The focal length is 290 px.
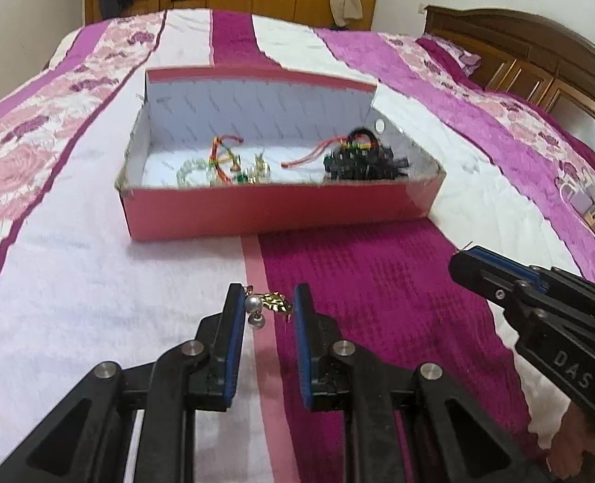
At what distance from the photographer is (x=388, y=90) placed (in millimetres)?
637

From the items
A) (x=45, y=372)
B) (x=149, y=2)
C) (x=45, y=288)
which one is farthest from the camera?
(x=149, y=2)

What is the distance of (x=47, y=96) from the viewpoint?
357mm

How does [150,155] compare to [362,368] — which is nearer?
[362,368]

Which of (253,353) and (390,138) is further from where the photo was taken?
(390,138)

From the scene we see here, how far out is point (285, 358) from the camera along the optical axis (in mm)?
147

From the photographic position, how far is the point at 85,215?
0.598ft

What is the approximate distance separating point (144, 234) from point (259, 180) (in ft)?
0.382

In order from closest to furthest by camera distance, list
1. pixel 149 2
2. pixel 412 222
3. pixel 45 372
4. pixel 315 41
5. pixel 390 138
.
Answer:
pixel 45 372
pixel 412 222
pixel 390 138
pixel 315 41
pixel 149 2

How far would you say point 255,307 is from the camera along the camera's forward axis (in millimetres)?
116

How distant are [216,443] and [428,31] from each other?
2.312m

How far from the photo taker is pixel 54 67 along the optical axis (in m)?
0.576

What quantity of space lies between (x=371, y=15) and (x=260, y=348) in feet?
10.103

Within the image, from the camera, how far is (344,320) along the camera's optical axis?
169 mm

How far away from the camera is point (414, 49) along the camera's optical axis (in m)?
1.180

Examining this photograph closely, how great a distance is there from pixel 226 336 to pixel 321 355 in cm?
2.9

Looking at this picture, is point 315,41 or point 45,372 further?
point 315,41

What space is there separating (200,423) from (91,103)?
18.25 inches

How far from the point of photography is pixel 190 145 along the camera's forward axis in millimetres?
282

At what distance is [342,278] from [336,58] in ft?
3.267

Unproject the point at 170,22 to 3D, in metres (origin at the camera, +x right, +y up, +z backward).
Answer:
(-0.495, 0.893, -0.821)

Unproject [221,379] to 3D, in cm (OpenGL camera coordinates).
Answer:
(-1.9, -3.6, -6.6)

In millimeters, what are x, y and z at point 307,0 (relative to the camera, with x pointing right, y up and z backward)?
(164, 2157, -1898)
